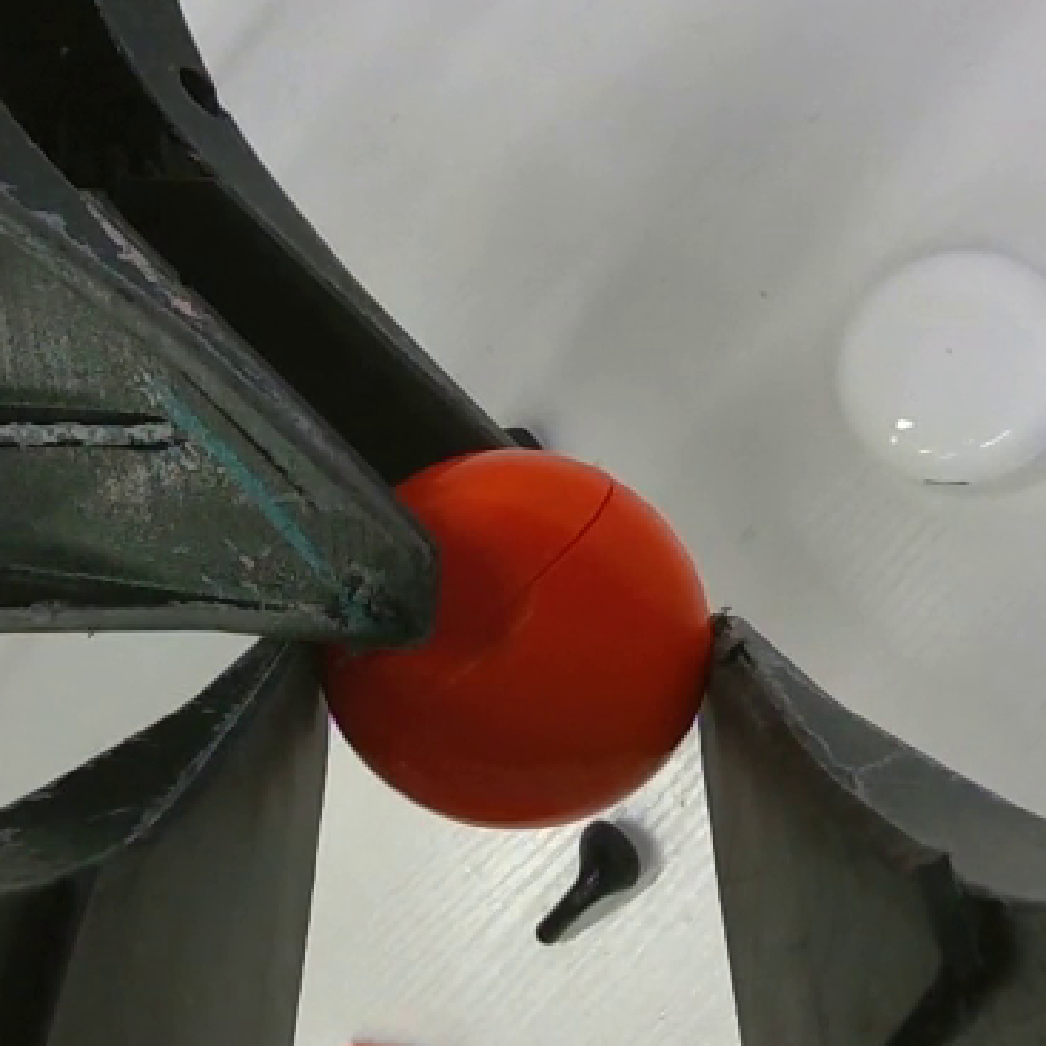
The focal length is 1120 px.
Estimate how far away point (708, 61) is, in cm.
28.7
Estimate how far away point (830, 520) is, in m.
0.25
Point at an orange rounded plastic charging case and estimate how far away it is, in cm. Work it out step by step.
Position in the image: (554, 685)
Edge pixels: (456, 816), (601, 475)
Size in the image = √((601 - 456)² + (816 - 475)²) = 371 px
True size ≈ 4.5 cm
Distance from the camera = focal length · true size / size in the image = 1120 · 4.5 / 371 = 13.6 cm
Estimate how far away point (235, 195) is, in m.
0.15
